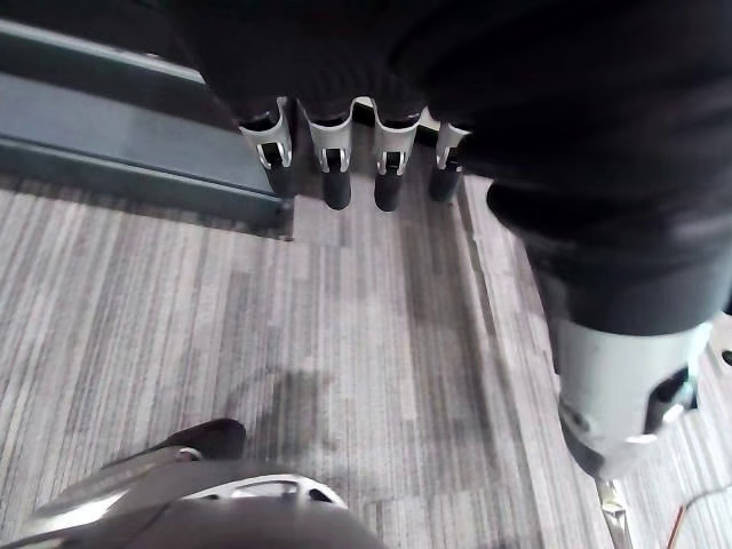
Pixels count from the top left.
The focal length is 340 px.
> Can you tell if the point at (x=550, y=478) is closer to the camera than the point at (x=603, y=358)?
nope
> Which is at a greater distance from the camera, the point at (x=530, y=174) or the point at (x=587, y=520)?
That's the point at (x=587, y=520).
> Along the viewing direction, how far away is the point at (x=219, y=277), in cm?
Roughly 60.3 cm.
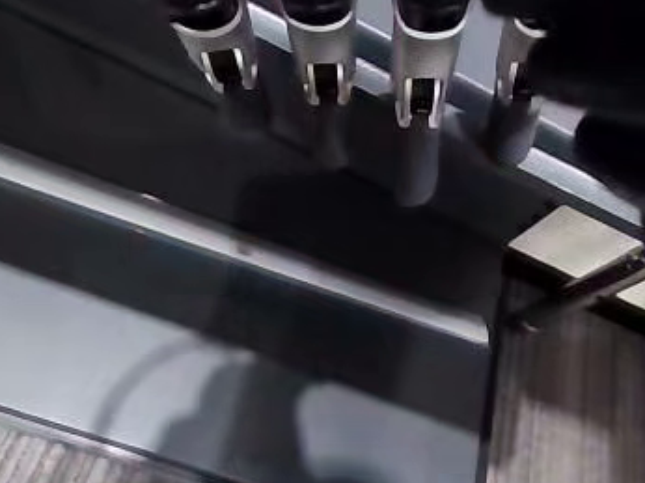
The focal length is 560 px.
> Can you tell if the point at (x=424, y=138) is closer to the camera than the point at (x=45, y=32)?
yep
> Which is at a greater distance from the camera, the point at (x=603, y=390) or the point at (x=75, y=47)?
That's the point at (x=603, y=390).
> Along the viewing direction, how far away is the point at (x=217, y=459), in cm?
Roughly 44.4 cm.
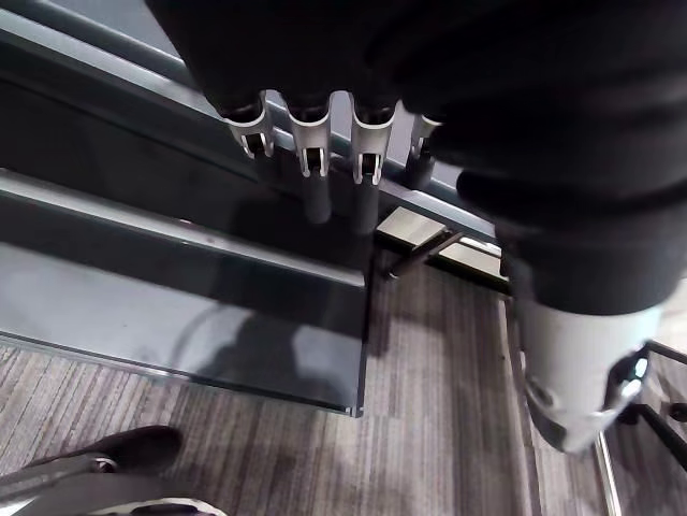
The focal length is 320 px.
> Can you tell if the point at (x=134, y=442) is closer to the camera than the point at (x=488, y=439)?
yep
> Which is at a greater distance from the camera, the point at (x=131, y=307) or the point at (x=561, y=180)?
That's the point at (x=131, y=307).
> Along the viewing direction, how far away is the point at (x=140, y=131), in cm?
Roughly 50.2 cm.
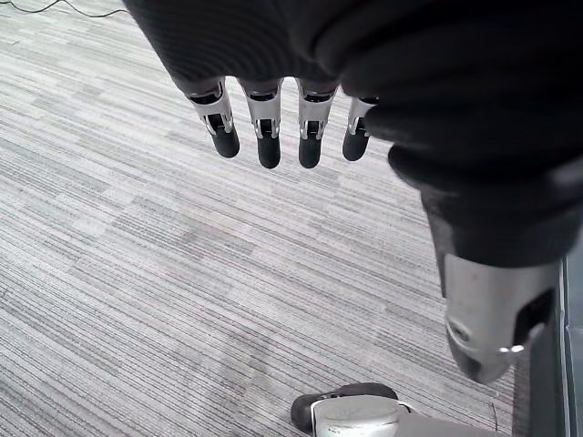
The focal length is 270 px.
> Can you tell if the point at (x=175, y=279) is closer to the camera than the point at (x=123, y=372)?
nope
> Which is at a greater distance from the camera, the point at (x=18, y=279) or the point at (x=25, y=108)?
That's the point at (x=25, y=108).
> Along the viewing direction, how far away is the point at (x=75, y=49), in cm?
Roughly 105.0 cm.
